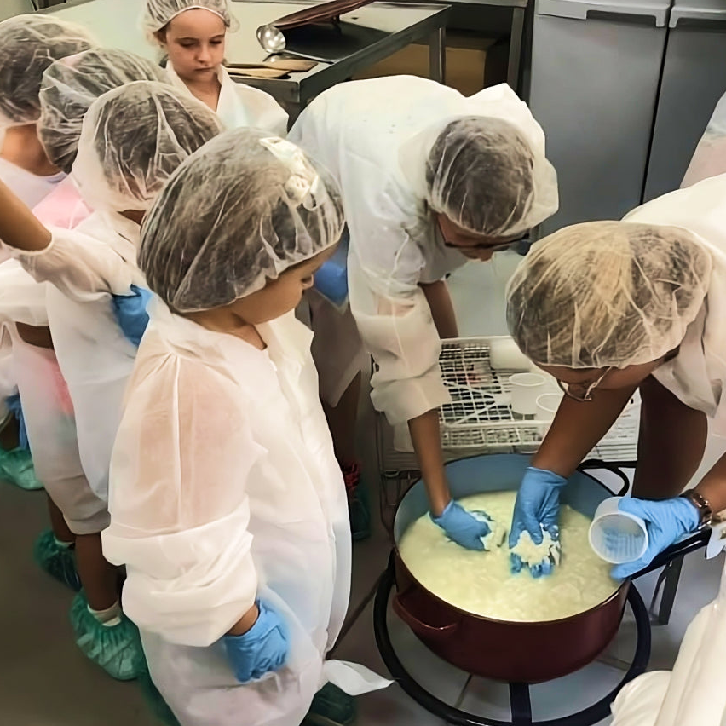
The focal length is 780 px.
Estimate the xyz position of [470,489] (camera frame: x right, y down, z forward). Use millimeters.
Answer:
(201, 236, 1459)

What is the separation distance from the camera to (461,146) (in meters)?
1.15

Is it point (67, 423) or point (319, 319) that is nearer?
point (67, 423)

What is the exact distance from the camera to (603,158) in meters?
2.54

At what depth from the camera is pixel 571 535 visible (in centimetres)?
137

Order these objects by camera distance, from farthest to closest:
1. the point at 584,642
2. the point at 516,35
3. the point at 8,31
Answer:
the point at 516,35
the point at 8,31
the point at 584,642

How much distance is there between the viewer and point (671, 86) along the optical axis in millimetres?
2381

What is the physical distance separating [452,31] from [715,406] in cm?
244

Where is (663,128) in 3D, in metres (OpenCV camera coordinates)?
(0.94, -0.74, 2.45)

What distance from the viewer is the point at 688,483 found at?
162 centimetres

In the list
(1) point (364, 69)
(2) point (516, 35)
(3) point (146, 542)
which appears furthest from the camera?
(2) point (516, 35)

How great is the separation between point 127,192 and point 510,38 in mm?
2179

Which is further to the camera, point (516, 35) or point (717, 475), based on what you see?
point (516, 35)

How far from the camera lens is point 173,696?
110 centimetres

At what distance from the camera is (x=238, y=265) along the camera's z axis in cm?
85

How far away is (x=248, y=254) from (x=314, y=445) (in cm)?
32

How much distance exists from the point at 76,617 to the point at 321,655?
61 centimetres

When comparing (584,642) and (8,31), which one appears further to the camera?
(8,31)

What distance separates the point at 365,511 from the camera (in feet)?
5.70

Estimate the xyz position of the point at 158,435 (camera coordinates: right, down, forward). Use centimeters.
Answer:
(-22, 8, 86)

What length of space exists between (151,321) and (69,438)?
0.47m

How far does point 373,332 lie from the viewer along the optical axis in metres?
1.33

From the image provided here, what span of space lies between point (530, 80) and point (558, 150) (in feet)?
0.81
